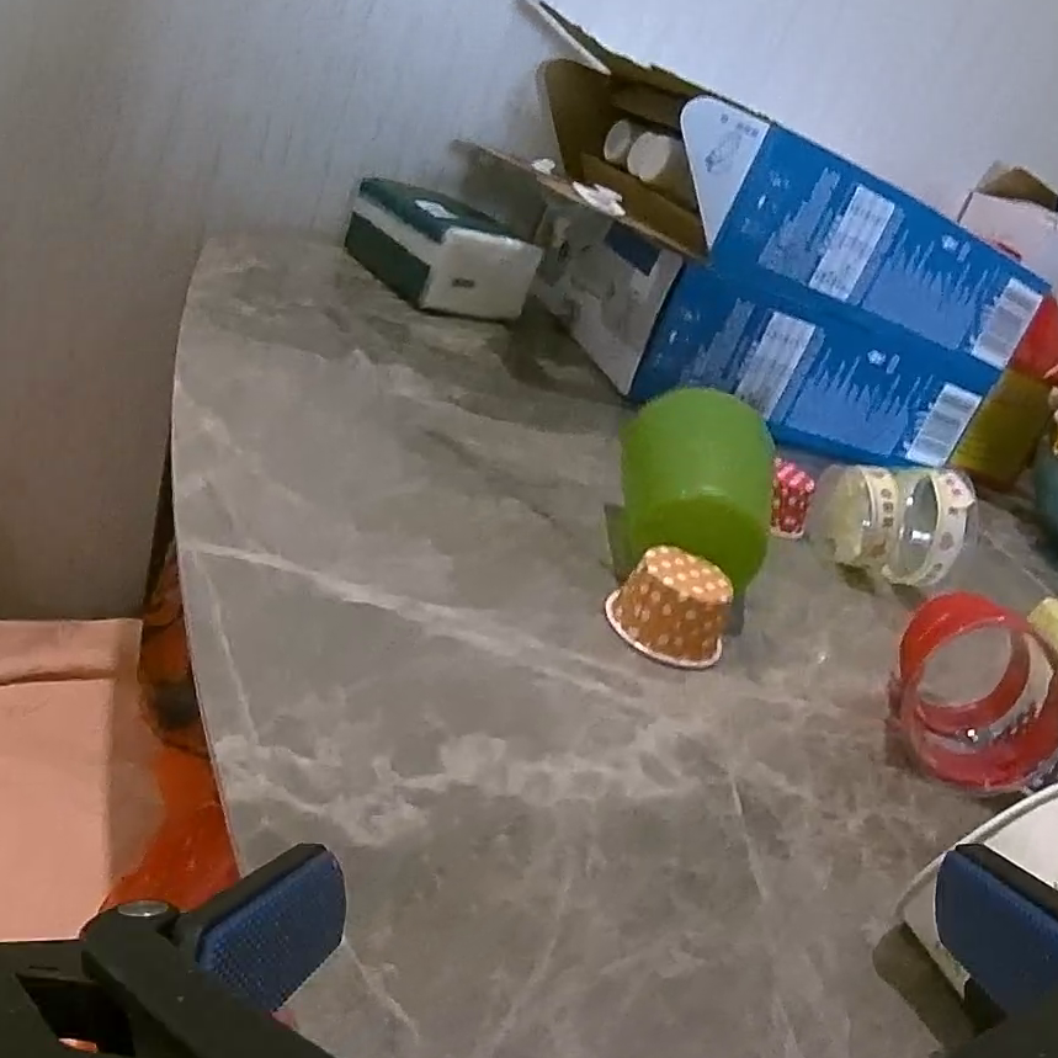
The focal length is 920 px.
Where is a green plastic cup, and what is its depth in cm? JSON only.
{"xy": [696, 448], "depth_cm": 37.3}
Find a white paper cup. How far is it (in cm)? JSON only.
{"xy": [1052, 833], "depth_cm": 22.9}
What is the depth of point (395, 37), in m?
0.58
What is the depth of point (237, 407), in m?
0.38
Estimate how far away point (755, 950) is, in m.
0.24
